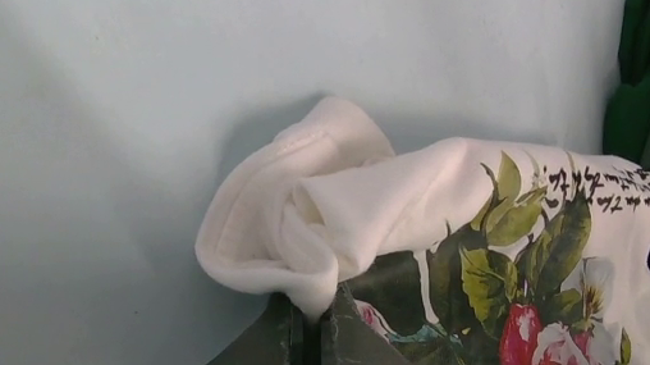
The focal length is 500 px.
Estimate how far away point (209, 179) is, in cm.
12.5
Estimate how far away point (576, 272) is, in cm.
20.3
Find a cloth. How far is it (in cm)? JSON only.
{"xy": [526, 240], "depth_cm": 18.6}
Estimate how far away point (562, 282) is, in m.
0.198
